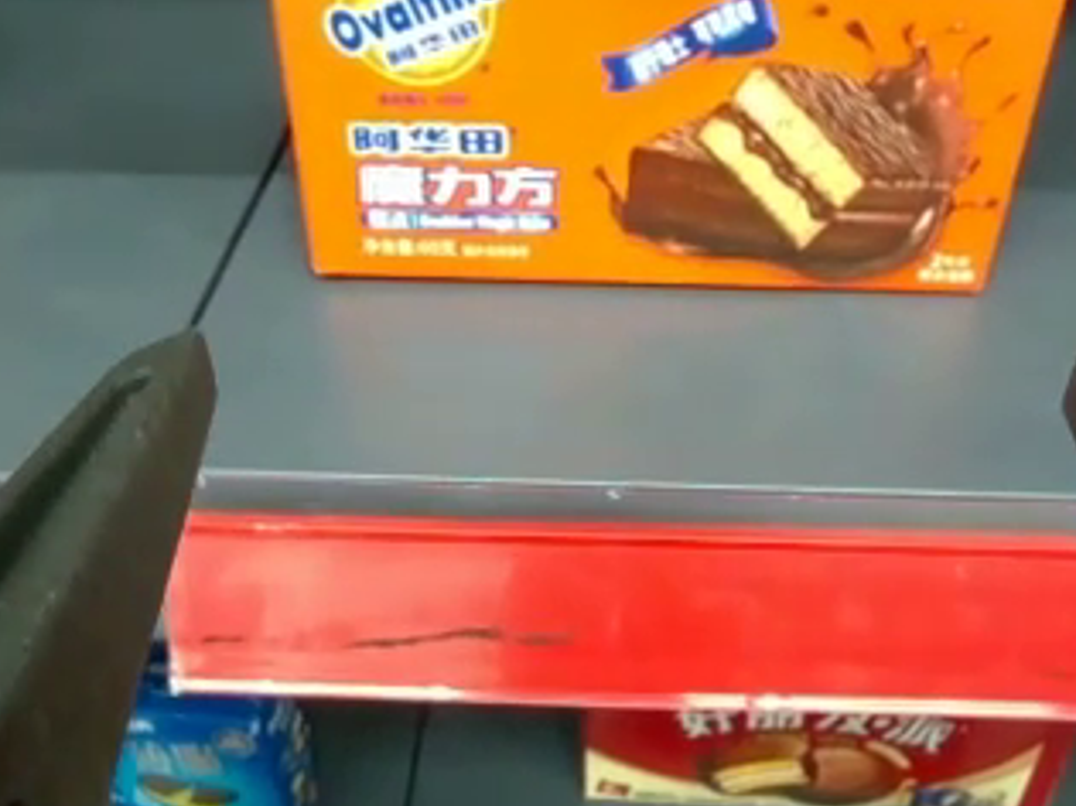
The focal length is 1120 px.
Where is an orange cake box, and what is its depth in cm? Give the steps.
Location: (667, 49)
Edges: (280, 48), (1042, 67)
Size in pixels = √((1042 − 280)² + (67 − 48)²) = 762 px
True size ≈ 18.5 cm
Distance = focal length × true size ÷ size in pixels = 1120 × 18.5 ÷ 762 = 27.2 cm
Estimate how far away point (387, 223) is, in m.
0.29
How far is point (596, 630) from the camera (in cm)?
24.1
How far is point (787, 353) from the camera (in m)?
0.28
